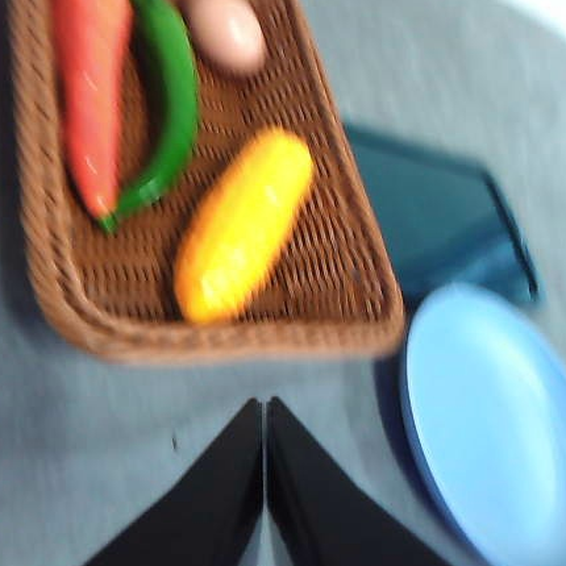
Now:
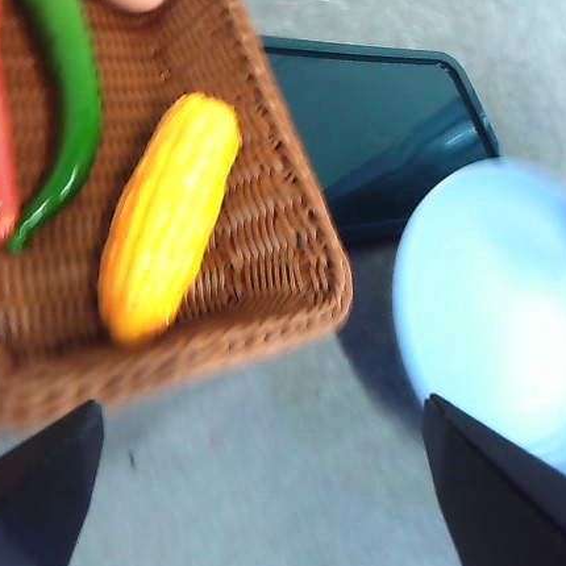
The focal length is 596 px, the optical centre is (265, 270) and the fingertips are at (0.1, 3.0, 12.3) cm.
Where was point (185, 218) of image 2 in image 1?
[260, 224]
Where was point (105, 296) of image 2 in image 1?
[181, 278]
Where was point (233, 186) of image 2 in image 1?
[299, 213]
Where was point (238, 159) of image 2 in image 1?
[308, 188]
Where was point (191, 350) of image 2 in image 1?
[258, 330]
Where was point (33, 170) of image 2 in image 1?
[129, 169]
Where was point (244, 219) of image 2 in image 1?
[304, 244]
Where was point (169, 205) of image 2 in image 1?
[247, 209]
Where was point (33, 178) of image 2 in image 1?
[128, 175]
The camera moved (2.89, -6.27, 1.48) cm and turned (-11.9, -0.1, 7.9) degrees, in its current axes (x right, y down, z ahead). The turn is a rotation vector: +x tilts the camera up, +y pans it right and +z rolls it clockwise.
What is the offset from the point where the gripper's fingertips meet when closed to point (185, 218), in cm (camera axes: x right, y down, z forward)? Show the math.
Same point in image 1: (260, 224)
Lens distortion: small
Without the rotation = (260, 224) rotated by (11.9, 0.1, -7.9) degrees = (246, 97)
Parallax in y = 97 - 218 = -121 px
Pixels from centre = 97 - 270 = -173 px
Depth = (focal length × move down - pixels from centre × move ahead) / parallax = (596 × (-6.27) - (-173) × 1.48) / (-121) = (-3736.92 - (-256.04)) / (-121) = -3480.88 / (-121) = 28.8 cm
Right of the camera = (x - centre x) × depth / focal length = (185 - 265) × 28.8 / 596 = -3.9 cm
Down from the camera = (y - centre y) × depth / focal length = (218 - 270) × 28.8 / 596 = -2.5 cm
Offset = (right, down, depth) - fingertips = (-3.9, -2.5, 28.8) - (0.1, 3.0, 12.3) = (-4.0, -5.5, 16.5) cm
Would the fingertips close on that exact spot? no
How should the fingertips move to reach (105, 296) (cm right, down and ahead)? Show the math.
Same point in image 1: (181, 278)
Lens distortion: small
Without the rotation = (181, 278) rotated by (11.9, 0.1, -7.9) degrees = (174, 165)
Parallax in y = 165 - 296 = -131 px
Pixels from centre = 165 - 270 = -105 px
Depth = (focal length × move down - pixels from centre × move ahead) / parallax = (596 × (-6.27) - (-105) × 1.48) / (-131) = (-3736.92 - (-155.4)) / (-131) = -3581.52 / (-131) = 27.3 cm
Right of the camera = (x - centre x) × depth / focal length = (105 - 265) × 27.3 / 596 = -7.3 cm
Down from the camera = (y - centre y) × depth / focal length = (296 - 270) × 27.3 / 596 = 1.2 cm
Offset = (right, down, depth) - fingertips = (-7.3, 1.2, 27.3) - (0.1, 3.0, 12.3) = (-7.4, -1.8, 15.0) cm
Would the fingertips close on that exact spot? no
